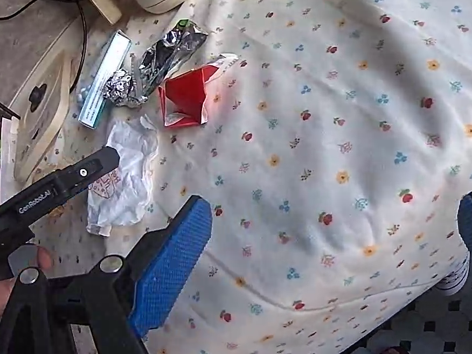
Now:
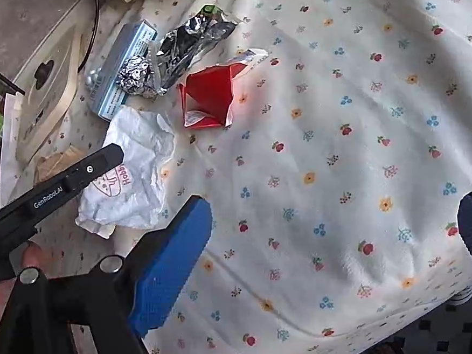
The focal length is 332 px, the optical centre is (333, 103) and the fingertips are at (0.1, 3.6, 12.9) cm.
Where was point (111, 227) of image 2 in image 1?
[109, 227]
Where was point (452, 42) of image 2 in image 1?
[398, 28]
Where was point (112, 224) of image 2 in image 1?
[109, 224]
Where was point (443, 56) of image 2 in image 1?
[391, 41]
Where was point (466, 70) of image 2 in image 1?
[412, 51]
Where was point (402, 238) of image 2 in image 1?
[359, 207]
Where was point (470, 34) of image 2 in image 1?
[416, 19]
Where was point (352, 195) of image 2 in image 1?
[312, 172]
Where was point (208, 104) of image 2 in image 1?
[186, 105]
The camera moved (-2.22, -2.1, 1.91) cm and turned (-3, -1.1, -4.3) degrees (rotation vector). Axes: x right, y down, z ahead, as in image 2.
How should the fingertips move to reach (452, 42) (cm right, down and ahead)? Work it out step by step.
Same point in image 1: (398, 28)
Lens distortion: too large to triangulate
Depth ≈ 19.8 cm
Right of the camera ≈ 7.5 cm
Down from the camera ≈ -3.9 cm
From the fingertips = (right, down, depth) − fingertips = (7.5, -3.9, 19.8) − (0.1, 3.6, 12.9) = (7.4, -7.5, 6.9) cm
Between the fingers? no
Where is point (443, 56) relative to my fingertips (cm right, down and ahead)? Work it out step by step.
Same point in image 1: (391, 41)
Lens distortion: too large to triangulate
Depth ≈ 19.7 cm
Right of the camera ≈ 6.9 cm
Down from the camera ≈ -2.9 cm
From the fingertips = (right, down, depth) − fingertips = (6.9, -2.9, 19.7) − (0.1, 3.6, 12.9) = (6.8, -6.5, 6.8) cm
Between the fingers? no
